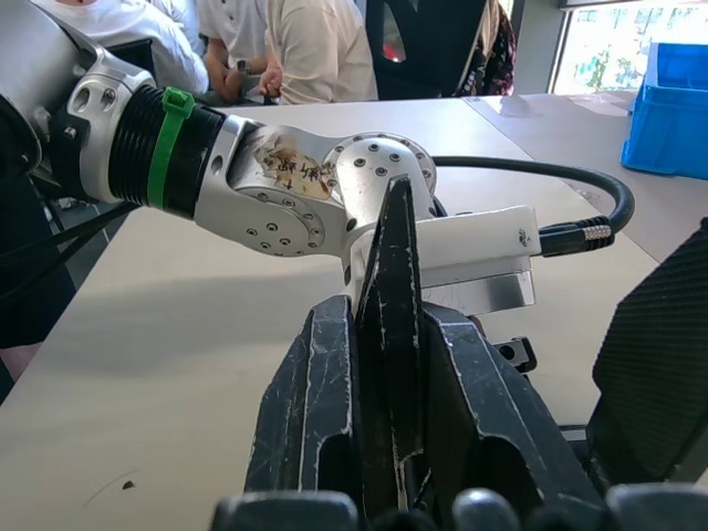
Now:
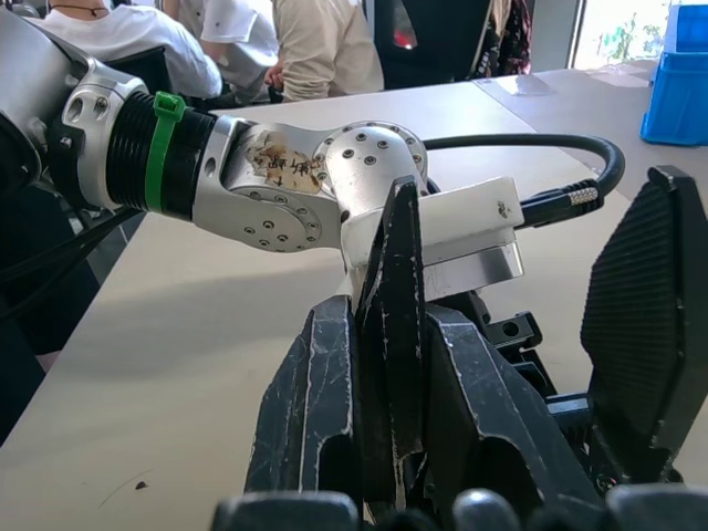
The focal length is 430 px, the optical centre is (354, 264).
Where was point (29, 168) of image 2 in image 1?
[29, 157]
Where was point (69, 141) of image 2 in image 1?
[73, 131]
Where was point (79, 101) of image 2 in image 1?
[85, 91]
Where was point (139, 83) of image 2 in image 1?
[148, 76]
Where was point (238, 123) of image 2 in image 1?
[246, 123]
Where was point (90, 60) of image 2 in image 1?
[98, 49]
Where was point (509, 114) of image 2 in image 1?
[498, 134]
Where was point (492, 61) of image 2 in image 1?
[478, 80]
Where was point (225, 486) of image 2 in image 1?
[218, 488]
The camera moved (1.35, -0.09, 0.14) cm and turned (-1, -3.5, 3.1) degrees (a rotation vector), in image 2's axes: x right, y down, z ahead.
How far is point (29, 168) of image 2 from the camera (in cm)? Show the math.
Match in image 1: (29, 157)
Lens distortion: too large to triangulate
Depth by eye ≈ 19.2 cm
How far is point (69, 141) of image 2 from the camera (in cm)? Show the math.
Match in image 1: (73, 131)
Lens distortion: too large to triangulate
Depth by eye ≈ 19.1 cm
